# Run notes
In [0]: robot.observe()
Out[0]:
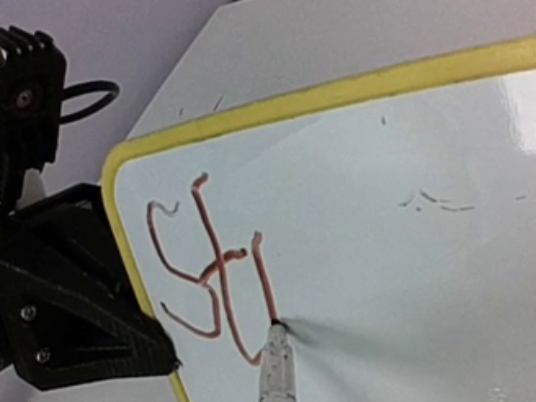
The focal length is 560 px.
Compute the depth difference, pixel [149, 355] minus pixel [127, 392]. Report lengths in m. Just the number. -0.212
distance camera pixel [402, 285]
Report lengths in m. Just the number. 0.119
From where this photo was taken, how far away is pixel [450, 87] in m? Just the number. 0.097
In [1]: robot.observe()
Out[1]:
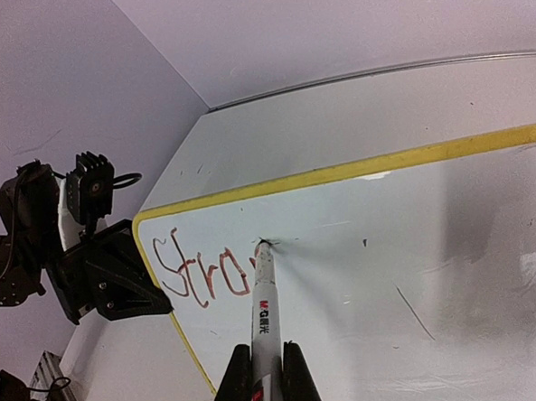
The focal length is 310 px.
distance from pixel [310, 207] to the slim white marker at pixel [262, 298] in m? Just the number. 0.042
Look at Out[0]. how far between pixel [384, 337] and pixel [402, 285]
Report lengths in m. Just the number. 0.016
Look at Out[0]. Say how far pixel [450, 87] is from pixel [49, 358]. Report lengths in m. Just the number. 0.189
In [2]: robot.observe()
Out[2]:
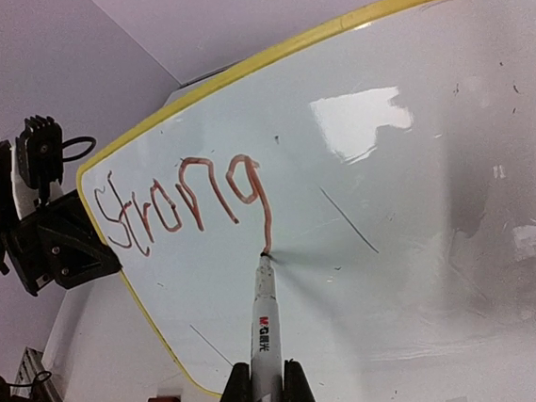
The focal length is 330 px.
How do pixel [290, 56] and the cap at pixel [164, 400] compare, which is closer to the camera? pixel [290, 56]
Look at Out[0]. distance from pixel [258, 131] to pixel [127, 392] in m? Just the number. 0.331
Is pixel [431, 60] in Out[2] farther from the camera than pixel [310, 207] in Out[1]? nope
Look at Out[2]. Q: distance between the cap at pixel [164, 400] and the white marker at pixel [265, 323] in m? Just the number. 0.255
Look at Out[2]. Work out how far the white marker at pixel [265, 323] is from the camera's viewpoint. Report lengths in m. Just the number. 0.114
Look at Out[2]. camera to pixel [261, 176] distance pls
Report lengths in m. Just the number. 0.131
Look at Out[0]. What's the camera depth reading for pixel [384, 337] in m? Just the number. 0.128
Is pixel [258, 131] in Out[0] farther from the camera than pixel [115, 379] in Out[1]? nope
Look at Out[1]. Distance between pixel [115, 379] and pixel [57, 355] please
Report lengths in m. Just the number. 0.278
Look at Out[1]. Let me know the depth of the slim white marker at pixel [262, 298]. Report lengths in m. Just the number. 0.118
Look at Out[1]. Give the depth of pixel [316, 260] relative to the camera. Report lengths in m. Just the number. 0.138
